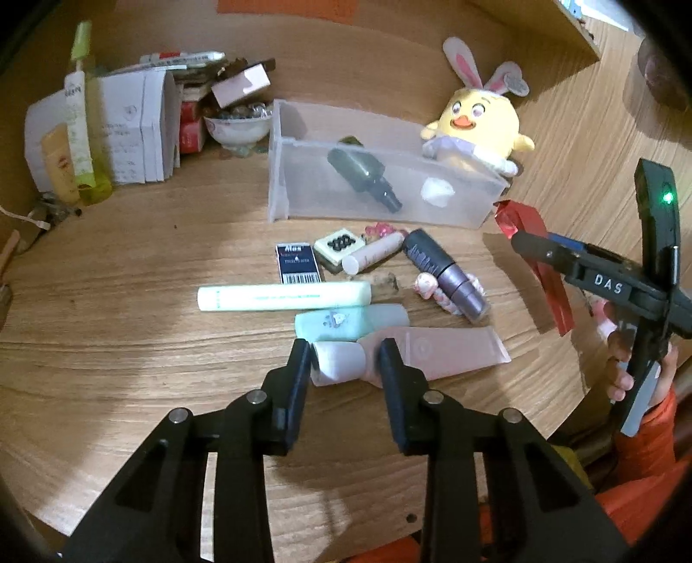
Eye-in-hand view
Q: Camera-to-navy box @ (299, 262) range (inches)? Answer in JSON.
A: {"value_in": 7.5}
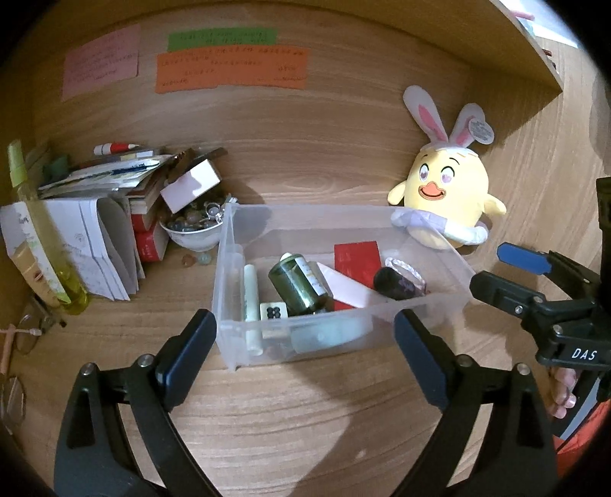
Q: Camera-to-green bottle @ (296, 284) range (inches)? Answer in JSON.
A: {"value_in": 8.3}
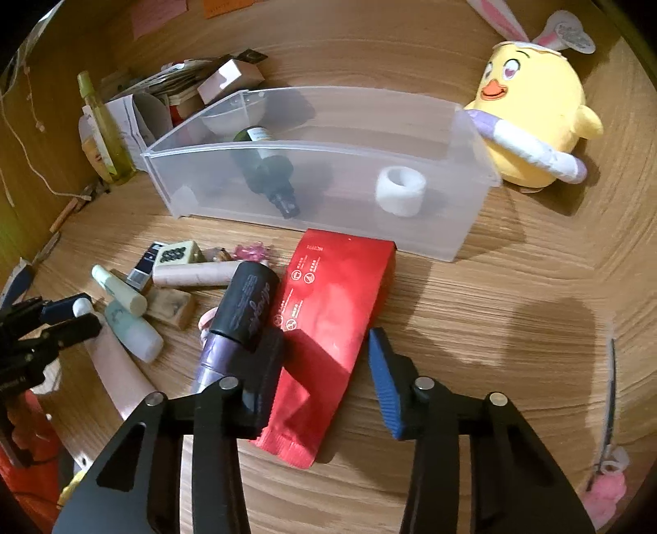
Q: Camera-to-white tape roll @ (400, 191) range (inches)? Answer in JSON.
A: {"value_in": 5.1}
